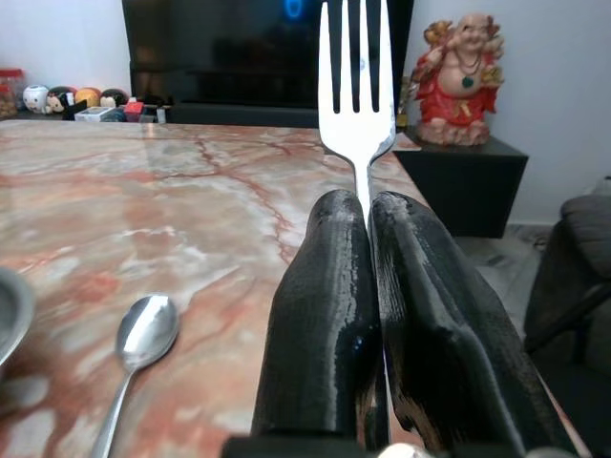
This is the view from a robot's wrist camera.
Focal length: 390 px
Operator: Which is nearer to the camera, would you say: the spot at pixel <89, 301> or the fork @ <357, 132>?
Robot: fork @ <357, 132>
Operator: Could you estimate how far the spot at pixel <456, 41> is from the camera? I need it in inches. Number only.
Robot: 50.9
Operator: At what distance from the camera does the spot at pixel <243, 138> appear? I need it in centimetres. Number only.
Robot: 77.1
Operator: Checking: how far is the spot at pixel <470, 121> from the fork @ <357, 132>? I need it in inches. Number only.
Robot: 55.3
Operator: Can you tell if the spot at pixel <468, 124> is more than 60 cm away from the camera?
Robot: yes
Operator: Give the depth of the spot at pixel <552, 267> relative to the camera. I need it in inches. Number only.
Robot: 39.4
